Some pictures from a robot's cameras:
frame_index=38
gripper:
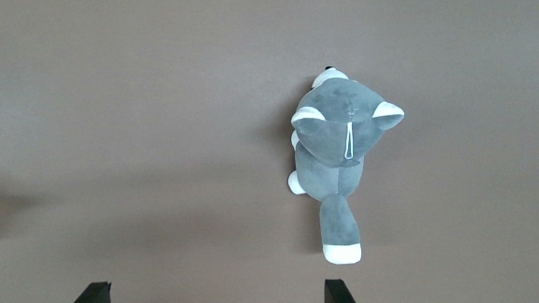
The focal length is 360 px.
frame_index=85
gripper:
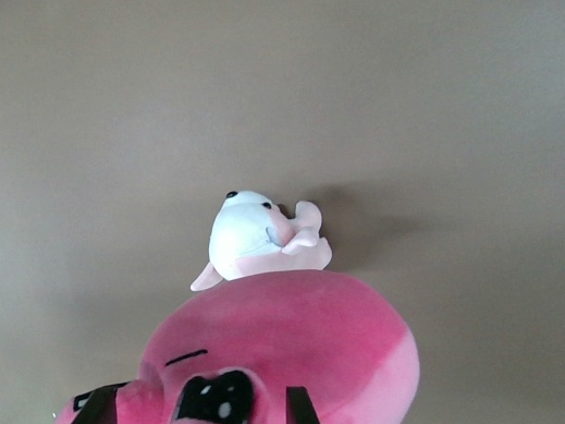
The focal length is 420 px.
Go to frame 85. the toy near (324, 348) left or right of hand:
right
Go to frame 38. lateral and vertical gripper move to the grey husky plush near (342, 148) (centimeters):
14.2 right; 3.2 up
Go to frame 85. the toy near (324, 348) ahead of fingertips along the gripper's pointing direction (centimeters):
1.0
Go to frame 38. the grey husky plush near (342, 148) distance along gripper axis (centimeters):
30.1
